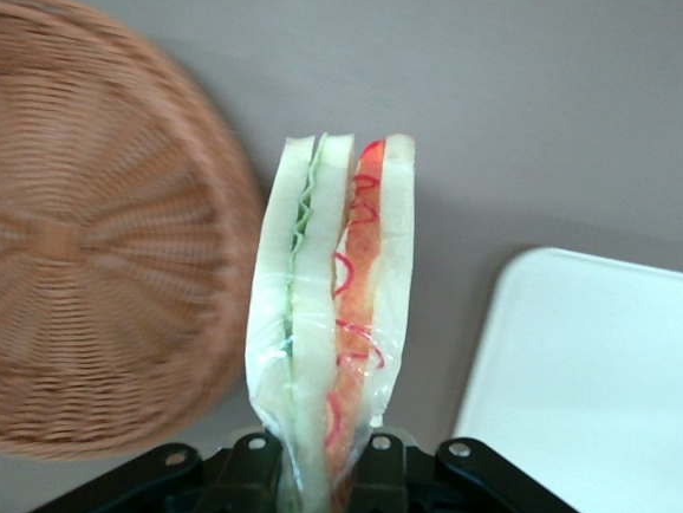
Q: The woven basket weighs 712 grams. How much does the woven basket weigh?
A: The woven basket weighs 712 grams.
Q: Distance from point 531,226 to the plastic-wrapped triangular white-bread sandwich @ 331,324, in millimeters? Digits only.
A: 245
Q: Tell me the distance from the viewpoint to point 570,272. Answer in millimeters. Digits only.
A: 324
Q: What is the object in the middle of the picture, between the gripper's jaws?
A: A wrapped sandwich
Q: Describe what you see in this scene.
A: A black gripper holds a plastic-wrapped sandwich with white bread, something green and an orange-red filling above a plain grey surface. A round brown woven basket sits to the left, and a flat white object with rounded corners lies to the right.
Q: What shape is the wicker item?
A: Round
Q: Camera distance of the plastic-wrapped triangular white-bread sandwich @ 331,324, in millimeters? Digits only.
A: 120
